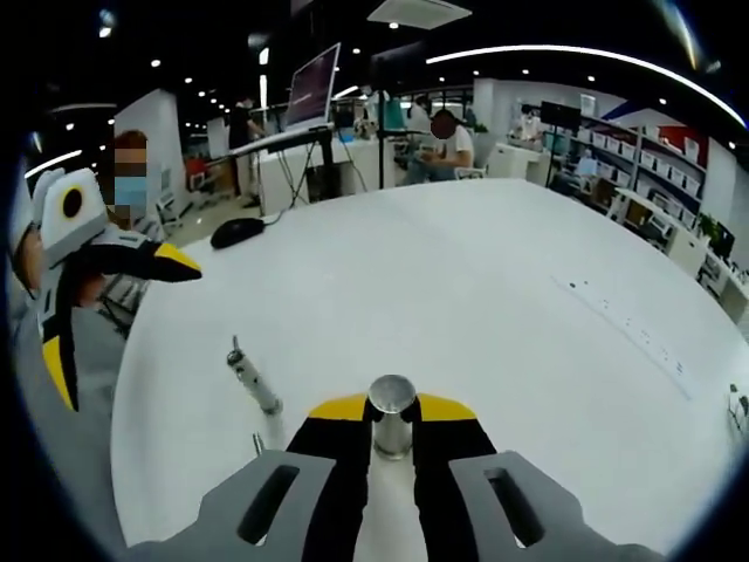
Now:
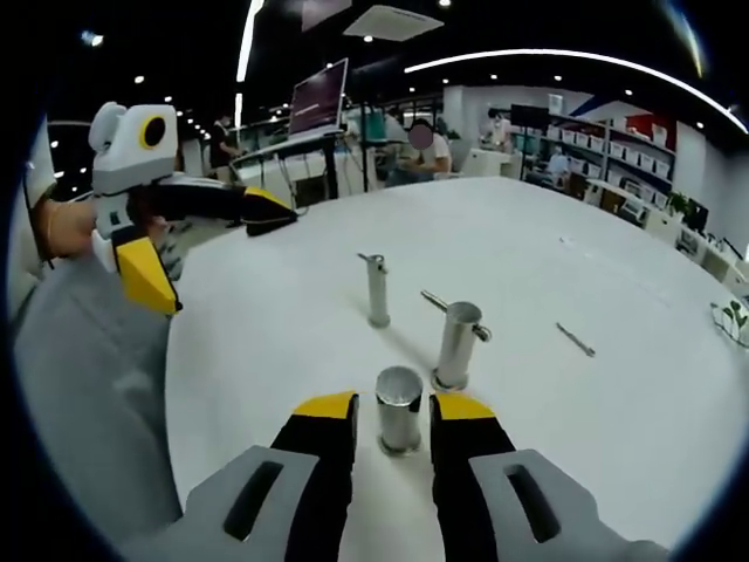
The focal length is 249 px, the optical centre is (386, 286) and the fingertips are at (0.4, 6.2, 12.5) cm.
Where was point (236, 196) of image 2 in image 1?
[148, 255]
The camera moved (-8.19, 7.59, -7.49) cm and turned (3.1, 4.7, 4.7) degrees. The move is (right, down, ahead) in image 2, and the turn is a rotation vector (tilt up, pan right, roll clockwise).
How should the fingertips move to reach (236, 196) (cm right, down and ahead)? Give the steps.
Same point in image 1: (148, 255)
Lens distortion: too large to triangulate
Depth ≈ 16.9 cm
Right of the camera ≈ -12.3 cm
Down from the camera ≈ -7.5 cm
From the fingertips = (right, down, depth) - fingertips = (-12.3, -7.5, 16.9) - (0.4, 6.2, 12.5) = (-12.7, -13.7, 4.4) cm
Between the fingers? no
